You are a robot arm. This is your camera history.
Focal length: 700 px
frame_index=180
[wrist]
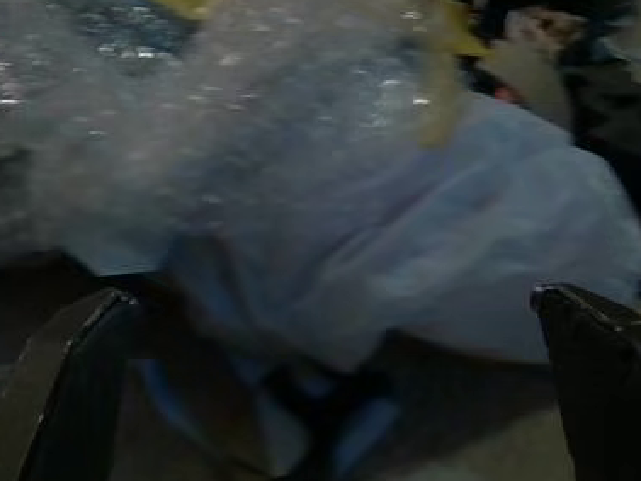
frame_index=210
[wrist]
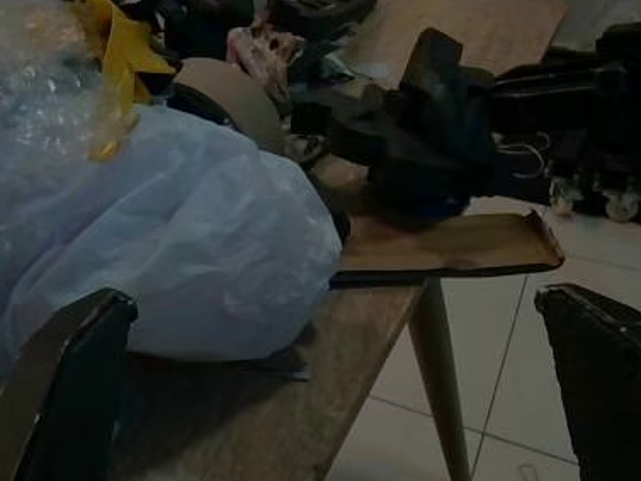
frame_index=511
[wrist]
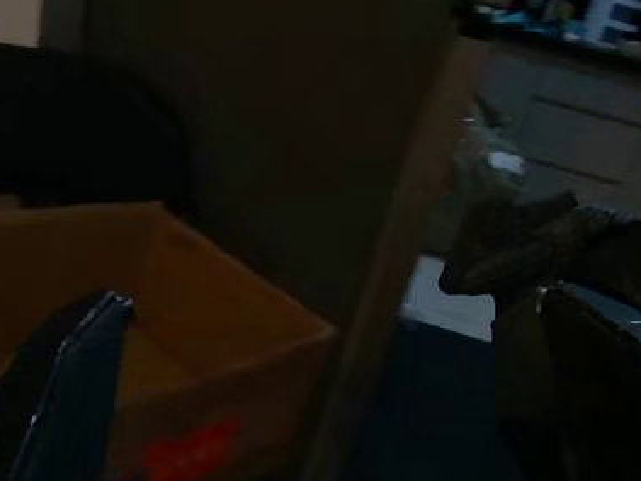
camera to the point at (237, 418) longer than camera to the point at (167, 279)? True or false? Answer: False
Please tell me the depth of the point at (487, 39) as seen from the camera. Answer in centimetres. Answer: 85.4 cm
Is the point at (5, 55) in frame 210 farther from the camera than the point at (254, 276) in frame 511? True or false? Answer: False
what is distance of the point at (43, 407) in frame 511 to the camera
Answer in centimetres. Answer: 7.7 cm
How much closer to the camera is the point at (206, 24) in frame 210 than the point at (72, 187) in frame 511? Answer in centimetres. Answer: 46.6 cm
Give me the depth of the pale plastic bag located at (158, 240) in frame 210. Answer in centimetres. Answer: 20.7 cm
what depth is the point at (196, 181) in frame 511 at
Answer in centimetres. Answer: 96.0 cm
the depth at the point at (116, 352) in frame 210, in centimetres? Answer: 9.8 cm
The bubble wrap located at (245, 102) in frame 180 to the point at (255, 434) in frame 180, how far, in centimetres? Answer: 10.6 cm
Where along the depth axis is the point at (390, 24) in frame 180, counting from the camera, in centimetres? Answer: 20.2 cm
